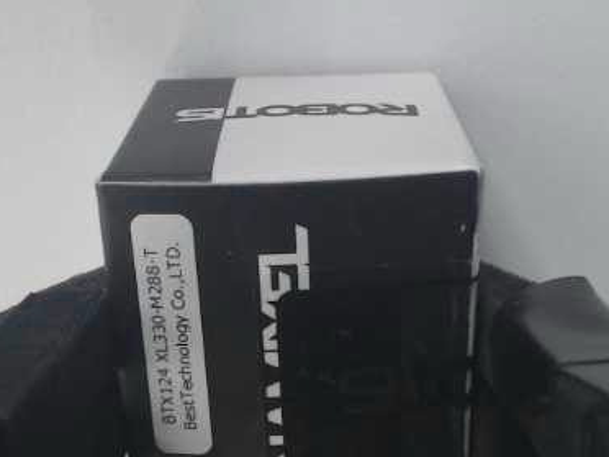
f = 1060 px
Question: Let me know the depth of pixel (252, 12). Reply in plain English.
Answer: Relative to the camera, pixel (252, 12) sits at a depth of 17.9 centimetres.

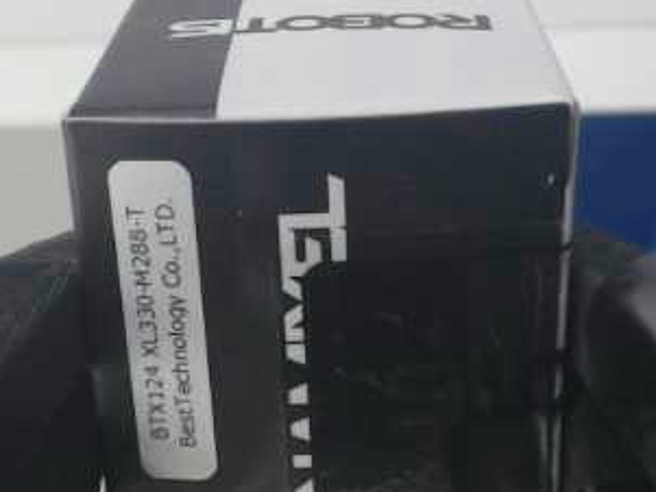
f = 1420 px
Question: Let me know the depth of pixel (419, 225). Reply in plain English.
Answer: Relative to the camera, pixel (419, 225) sits at a depth of 12.7 centimetres.

